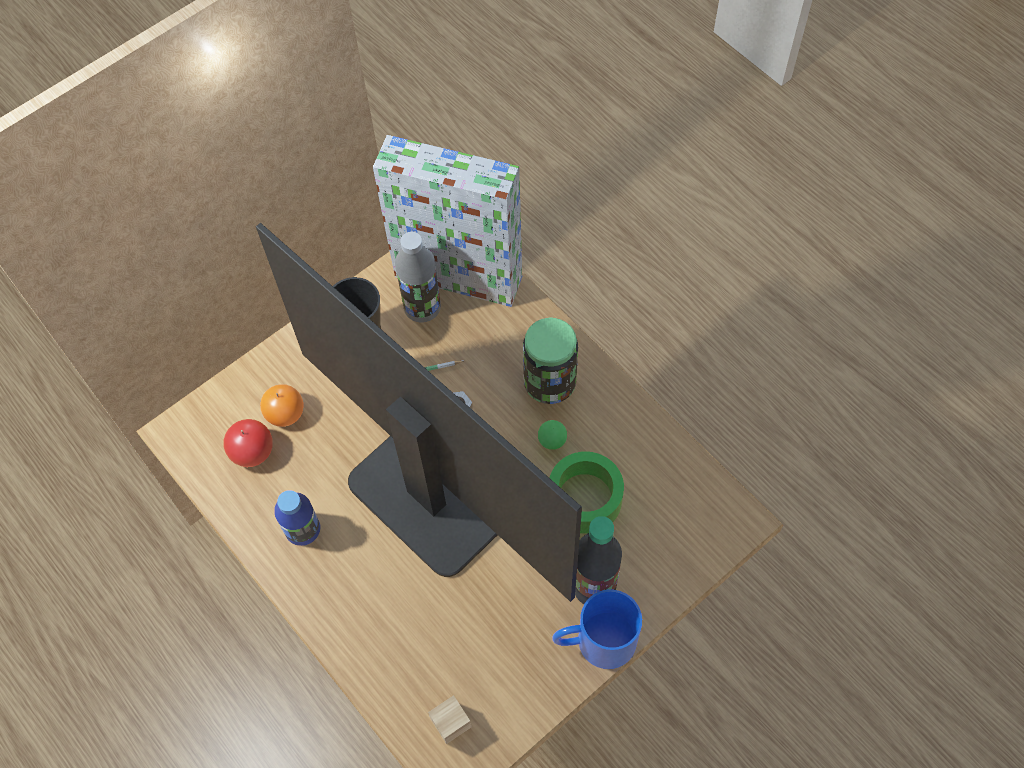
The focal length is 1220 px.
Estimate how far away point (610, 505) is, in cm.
169.1
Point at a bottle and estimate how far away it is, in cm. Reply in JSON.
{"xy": [417, 279], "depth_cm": 177.5}
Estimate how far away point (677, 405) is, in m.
2.77
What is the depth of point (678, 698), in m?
2.47
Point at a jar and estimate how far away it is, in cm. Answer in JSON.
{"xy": [550, 360], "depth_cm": 170.1}
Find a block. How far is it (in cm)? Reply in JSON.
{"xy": [450, 719], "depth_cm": 157.2}
